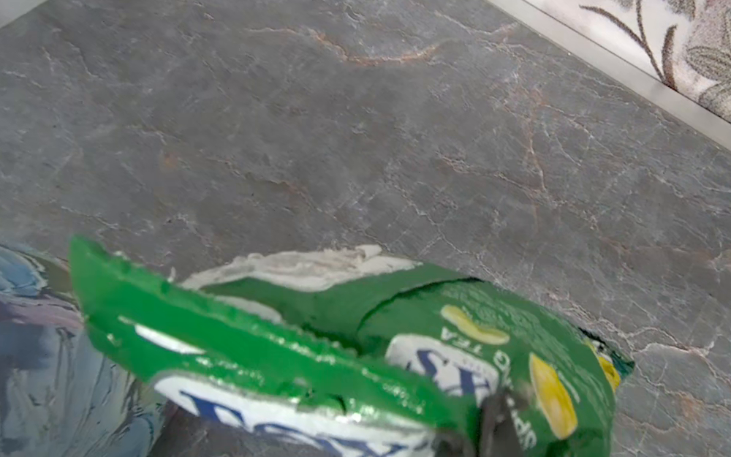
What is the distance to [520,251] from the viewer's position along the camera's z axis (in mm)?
303

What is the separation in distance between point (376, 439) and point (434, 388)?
0.012m

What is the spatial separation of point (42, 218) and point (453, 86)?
1.043 feet

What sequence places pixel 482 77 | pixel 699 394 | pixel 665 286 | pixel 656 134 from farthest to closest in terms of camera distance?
pixel 482 77
pixel 656 134
pixel 665 286
pixel 699 394

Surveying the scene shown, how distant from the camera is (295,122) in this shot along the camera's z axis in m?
0.400

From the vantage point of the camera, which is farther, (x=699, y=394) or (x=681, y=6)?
(x=681, y=6)

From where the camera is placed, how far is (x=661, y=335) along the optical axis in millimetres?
258

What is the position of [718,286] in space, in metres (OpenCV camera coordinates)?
(0.203, 0.033, 0.257)

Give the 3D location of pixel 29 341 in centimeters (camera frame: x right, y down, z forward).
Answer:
(-12.2, 3.7, 23.0)

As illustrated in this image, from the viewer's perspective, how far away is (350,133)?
380 millimetres

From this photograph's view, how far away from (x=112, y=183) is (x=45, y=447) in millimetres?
240

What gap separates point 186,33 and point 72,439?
13.69 inches

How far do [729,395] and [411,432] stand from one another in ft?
0.795

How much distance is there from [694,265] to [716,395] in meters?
0.066

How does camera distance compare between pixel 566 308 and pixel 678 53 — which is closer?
pixel 566 308

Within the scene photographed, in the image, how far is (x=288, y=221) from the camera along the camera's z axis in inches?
14.39

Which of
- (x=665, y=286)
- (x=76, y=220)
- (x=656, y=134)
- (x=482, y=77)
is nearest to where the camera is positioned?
(x=665, y=286)

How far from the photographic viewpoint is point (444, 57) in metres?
0.385

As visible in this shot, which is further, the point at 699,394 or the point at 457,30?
the point at 457,30

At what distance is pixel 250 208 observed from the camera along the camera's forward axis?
1.245ft

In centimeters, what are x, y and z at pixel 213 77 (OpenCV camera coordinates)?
(-12.4, -12.3, 44.8)

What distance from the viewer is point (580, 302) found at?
279 mm

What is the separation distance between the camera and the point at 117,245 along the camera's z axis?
399 mm
